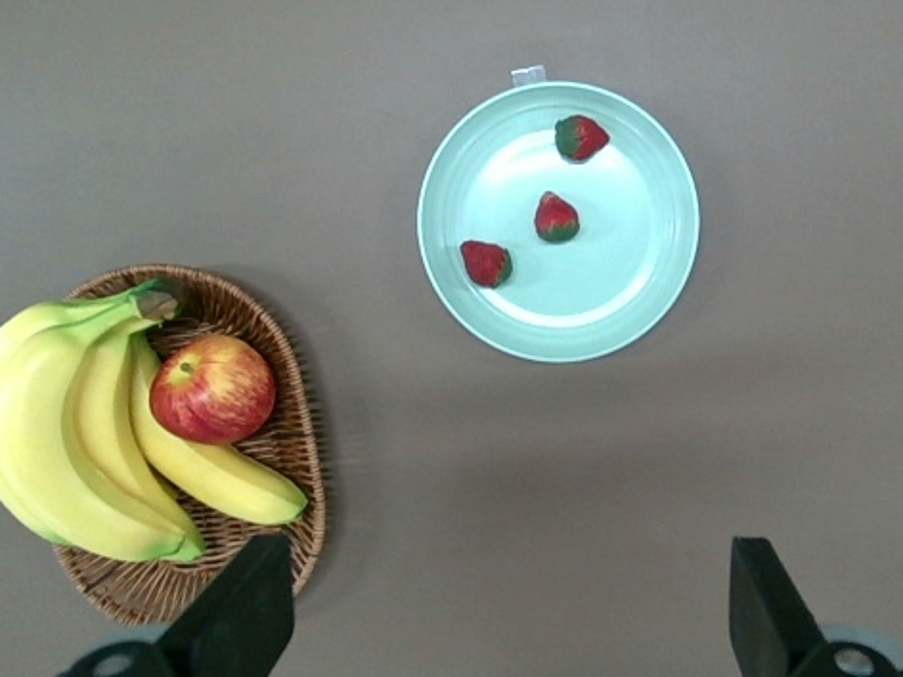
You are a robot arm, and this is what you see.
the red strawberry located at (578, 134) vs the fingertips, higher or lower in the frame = higher
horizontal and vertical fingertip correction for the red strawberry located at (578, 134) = right: 2.2 cm, up: 12.7 cm
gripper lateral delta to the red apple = left: 22.0 cm
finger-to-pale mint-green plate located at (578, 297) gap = 38.1 cm
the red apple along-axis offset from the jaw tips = 32.0 cm
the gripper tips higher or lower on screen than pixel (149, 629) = higher
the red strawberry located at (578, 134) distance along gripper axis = 37.2 cm
